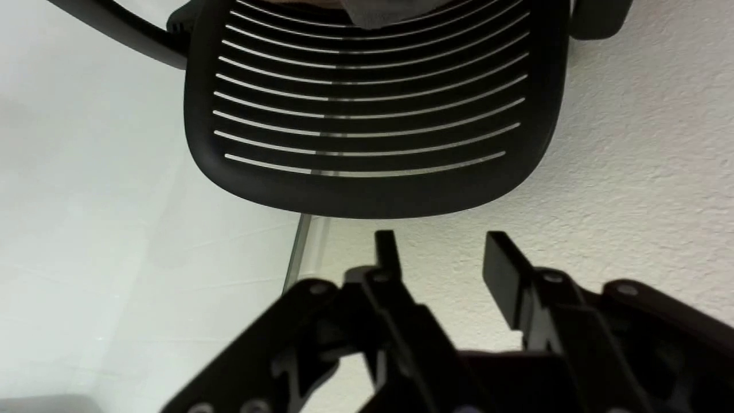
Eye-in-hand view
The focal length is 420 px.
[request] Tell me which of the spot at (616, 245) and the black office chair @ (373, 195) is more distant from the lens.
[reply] the black office chair @ (373, 195)
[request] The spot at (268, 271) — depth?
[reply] approx. 78.7 cm
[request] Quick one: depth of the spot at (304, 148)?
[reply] approx. 57.4 cm
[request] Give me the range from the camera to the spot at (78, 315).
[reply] approx. 107.8 cm
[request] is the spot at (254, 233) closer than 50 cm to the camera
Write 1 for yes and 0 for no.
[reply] 0
